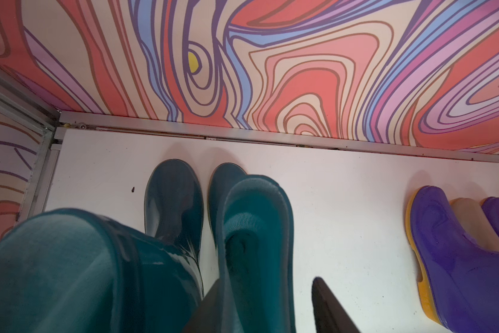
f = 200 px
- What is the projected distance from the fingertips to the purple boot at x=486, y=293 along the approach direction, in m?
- 0.130 metres.
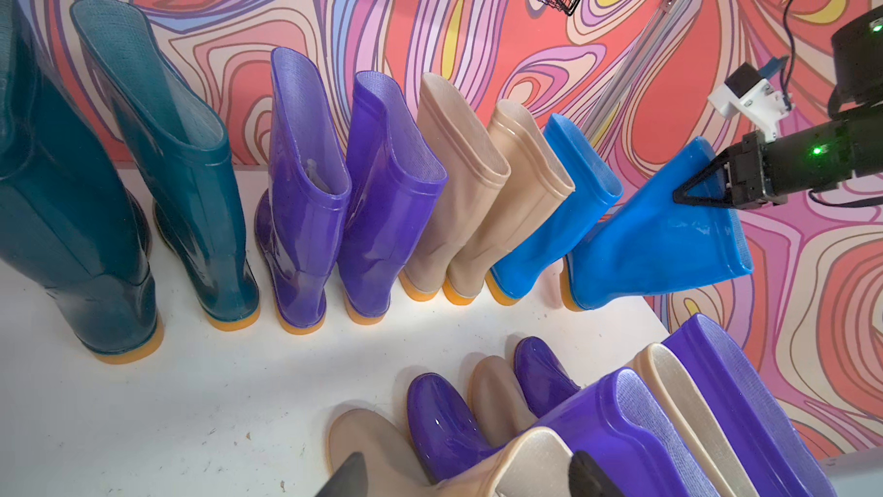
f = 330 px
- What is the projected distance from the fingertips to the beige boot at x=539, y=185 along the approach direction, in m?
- 0.330 metres.
